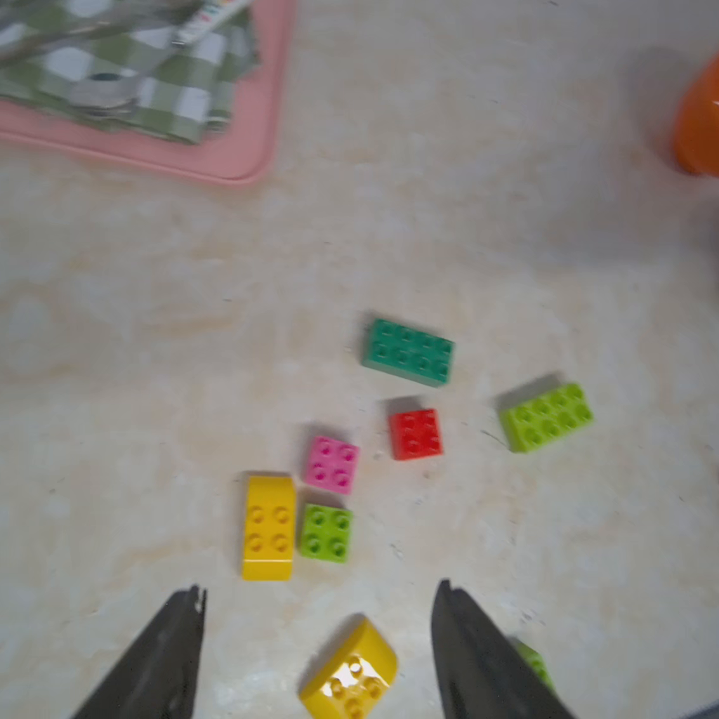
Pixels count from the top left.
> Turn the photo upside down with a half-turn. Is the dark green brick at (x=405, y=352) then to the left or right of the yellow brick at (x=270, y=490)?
Left.
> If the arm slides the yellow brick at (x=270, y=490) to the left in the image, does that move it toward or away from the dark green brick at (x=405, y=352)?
Away from.
